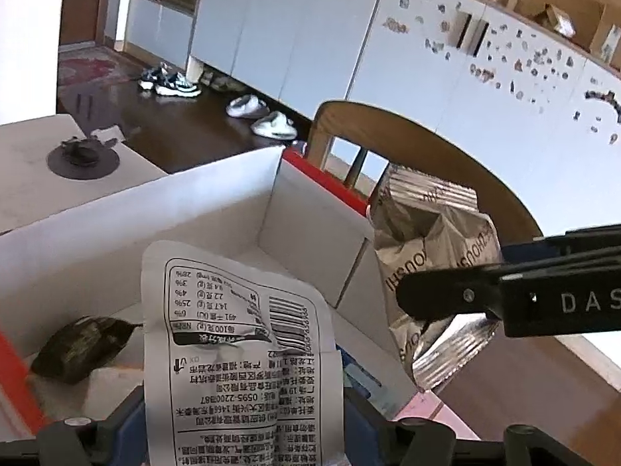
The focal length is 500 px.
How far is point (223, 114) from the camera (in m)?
2.483
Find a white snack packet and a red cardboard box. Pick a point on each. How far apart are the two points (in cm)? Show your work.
White snack packet: pixel (245, 368), depth ~ 14.2 cm
Red cardboard box: pixel (198, 195), depth ~ 36.9 cm
Offset in the image plane ~ 9.5 cm
Depth offset = 36.9 - 14.2 = 22.7 cm
Distance = sqrt(offset in the image plane**2 + depth offset**2) = sqrt(9.5**2 + 22.7**2) = 24.6 cm
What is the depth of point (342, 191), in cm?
37.9
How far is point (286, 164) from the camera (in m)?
0.409
